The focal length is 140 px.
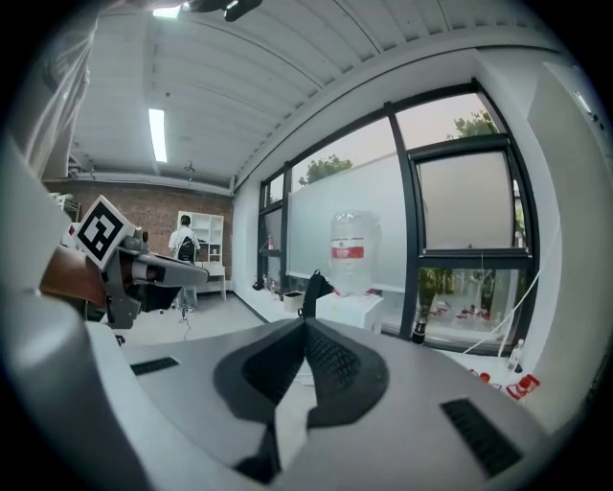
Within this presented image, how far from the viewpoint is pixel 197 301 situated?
2475 mm

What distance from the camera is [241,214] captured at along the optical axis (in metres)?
2.909

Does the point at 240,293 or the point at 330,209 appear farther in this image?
the point at 240,293

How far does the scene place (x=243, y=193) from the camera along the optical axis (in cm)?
292.4

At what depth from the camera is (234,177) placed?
3085 millimetres

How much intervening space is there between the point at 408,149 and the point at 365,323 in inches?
54.31

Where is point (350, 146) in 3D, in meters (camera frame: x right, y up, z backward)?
(0.471, 1.162, -1.440)

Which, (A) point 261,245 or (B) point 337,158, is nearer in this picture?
(B) point 337,158

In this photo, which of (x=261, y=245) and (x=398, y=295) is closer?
(x=398, y=295)

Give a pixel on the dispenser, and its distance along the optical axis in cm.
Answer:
(351, 310), 62.8 cm

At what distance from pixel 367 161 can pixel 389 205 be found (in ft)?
1.772

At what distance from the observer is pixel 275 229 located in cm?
253.5

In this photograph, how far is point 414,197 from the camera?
0.928 metres

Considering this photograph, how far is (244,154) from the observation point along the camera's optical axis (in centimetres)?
232.7

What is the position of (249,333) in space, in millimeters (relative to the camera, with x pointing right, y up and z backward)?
(-37, -54, -79)

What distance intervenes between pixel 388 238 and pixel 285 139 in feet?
6.211

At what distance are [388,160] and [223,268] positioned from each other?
3414mm

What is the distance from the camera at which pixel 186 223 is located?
206.8 cm
